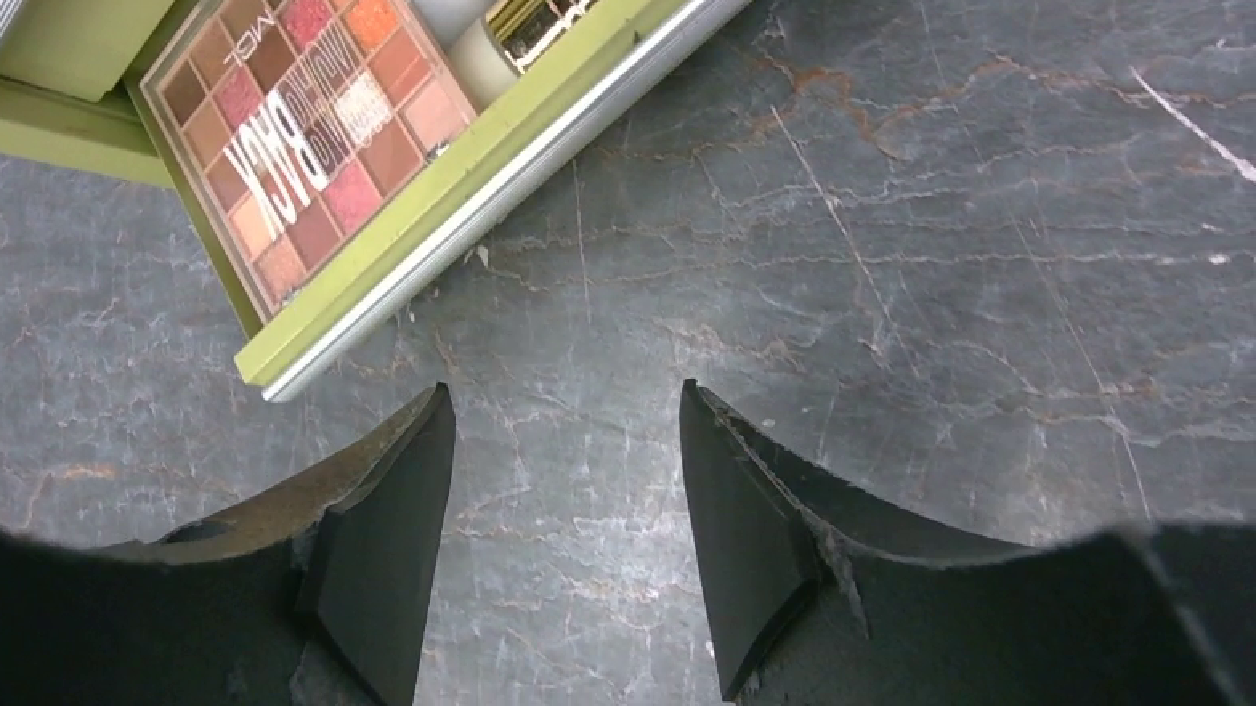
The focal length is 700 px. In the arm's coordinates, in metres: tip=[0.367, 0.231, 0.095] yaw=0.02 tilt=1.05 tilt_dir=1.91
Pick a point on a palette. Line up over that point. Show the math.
Palette: at (308, 105)
Spot straight below the gripper: (693, 393)
Error right in the picture ≈ -0.101 m
Error up in the picture ≈ 0.091 m
Picture right, in the arm's axes = (cos(yaw), sin(yaw)) = (cos(0.02), sin(0.02)) = (1.000, 0.020)
Picture up, in the arm's axes = (-sin(yaw), cos(yaw)) = (-0.020, 1.000)
Move = error right · picture right + error up · picture up = -0.101 · (1.000, 0.020) + 0.091 · (-0.020, 1.000) = (-0.103, 0.089) m
Goal = tip + move = (0.367, 0.231) + (-0.103, 0.089) = (0.264, 0.320) m
Distance to move = √((-0.103)² + 0.089²) = 0.136 m
Lined up to begin with (within 0.02 m)? 0.136 ≥ 0.02, so no
